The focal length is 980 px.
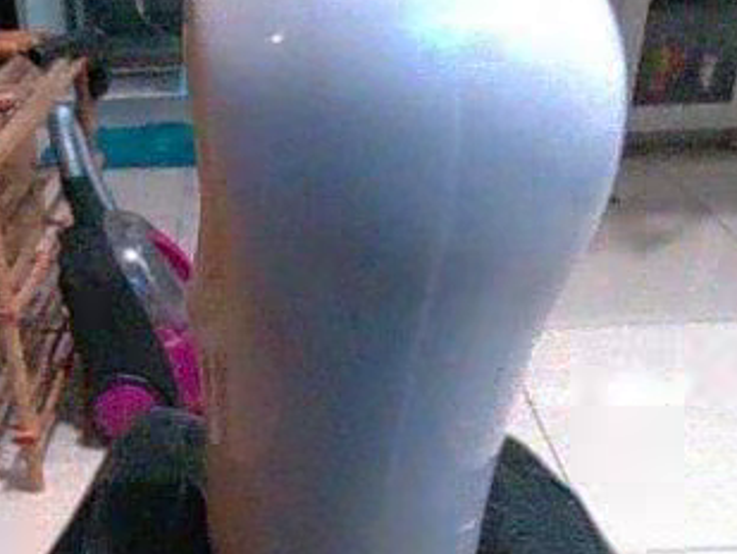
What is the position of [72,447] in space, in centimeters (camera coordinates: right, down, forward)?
(-38.0, 21.9, 120.6)

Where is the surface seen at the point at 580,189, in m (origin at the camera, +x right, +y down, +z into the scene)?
(0.013, -0.005, 0.063)

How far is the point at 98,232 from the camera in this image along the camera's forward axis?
1.17 metres

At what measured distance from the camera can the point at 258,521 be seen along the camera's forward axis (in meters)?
0.06

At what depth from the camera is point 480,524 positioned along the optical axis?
0.07 m

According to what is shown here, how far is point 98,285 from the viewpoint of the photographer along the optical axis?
1150 millimetres

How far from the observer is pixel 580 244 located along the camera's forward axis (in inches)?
2.49

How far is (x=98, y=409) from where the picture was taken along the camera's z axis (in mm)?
1175

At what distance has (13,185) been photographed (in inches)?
47.93

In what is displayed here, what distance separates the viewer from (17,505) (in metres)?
1.09

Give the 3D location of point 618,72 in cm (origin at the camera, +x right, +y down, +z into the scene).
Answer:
(1.6, -1.3, 6.7)

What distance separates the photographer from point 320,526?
59 millimetres
